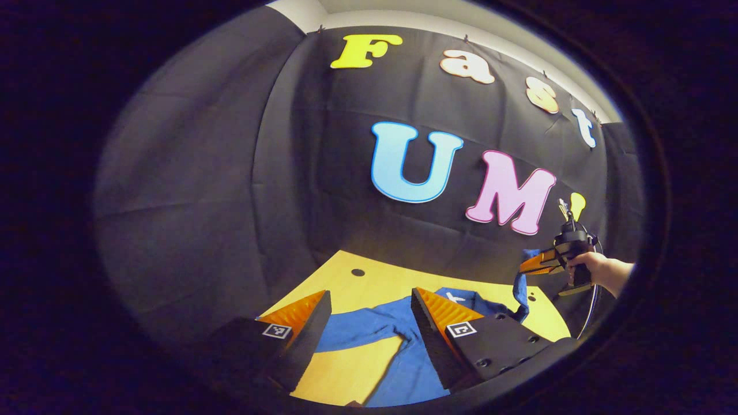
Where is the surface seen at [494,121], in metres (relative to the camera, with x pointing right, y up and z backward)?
(0.474, 0.390, -0.494)

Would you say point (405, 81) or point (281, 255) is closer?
point (405, 81)

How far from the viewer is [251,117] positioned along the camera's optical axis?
0.493 metres

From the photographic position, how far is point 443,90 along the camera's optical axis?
1.669 feet

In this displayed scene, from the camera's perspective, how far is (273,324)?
0.068 metres

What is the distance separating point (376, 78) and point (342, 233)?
75.8 centimetres

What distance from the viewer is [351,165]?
67.2 cm

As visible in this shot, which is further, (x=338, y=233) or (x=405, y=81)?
(x=338, y=233)

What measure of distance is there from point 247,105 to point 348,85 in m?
0.407

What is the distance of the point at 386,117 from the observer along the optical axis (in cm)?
58.7

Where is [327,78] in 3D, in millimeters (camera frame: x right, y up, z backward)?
(-178, 655, -582)

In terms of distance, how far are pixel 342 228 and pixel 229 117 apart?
26.68 inches

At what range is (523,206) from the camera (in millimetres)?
543

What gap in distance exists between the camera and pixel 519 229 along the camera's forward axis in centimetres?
56.9

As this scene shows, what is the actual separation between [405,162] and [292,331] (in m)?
0.634

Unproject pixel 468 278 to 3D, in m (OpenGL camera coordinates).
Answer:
(0.447, -0.336, -0.693)

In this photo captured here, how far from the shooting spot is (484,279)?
0.675 metres

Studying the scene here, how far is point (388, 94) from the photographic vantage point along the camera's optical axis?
55.9 cm

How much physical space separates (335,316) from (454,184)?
0.612m

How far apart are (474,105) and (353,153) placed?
0.527 metres
